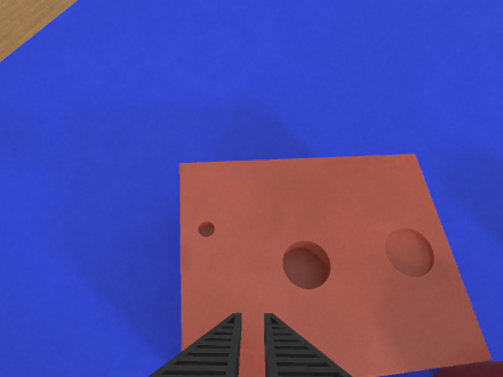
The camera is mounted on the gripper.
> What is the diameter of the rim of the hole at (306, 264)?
2.7 cm
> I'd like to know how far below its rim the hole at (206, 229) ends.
0.6 cm
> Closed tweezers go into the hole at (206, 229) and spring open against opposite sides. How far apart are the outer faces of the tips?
0.9 cm
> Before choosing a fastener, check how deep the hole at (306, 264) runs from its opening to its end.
1.6 cm
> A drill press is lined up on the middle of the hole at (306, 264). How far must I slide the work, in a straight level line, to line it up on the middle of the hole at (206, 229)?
5.8 cm
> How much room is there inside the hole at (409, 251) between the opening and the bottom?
0.4 cm
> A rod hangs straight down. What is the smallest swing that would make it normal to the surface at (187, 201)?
0°
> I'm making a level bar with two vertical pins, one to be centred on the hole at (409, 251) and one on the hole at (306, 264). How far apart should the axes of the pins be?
6.2 cm
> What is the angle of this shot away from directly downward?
28°
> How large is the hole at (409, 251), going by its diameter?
2.9 cm
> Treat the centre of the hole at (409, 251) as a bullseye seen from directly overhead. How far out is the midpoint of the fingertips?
10.2 cm
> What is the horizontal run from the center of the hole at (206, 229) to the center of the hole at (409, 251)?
11.7 cm
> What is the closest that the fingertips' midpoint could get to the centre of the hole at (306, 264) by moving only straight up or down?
4.6 cm
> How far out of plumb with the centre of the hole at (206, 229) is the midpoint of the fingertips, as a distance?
5.6 cm
